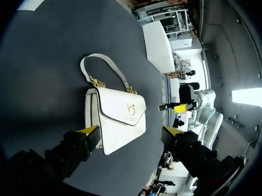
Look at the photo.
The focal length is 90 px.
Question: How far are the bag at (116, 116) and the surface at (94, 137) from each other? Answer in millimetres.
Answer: 95

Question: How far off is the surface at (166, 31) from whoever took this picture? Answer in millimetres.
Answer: 2906

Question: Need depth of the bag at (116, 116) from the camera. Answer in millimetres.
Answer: 189

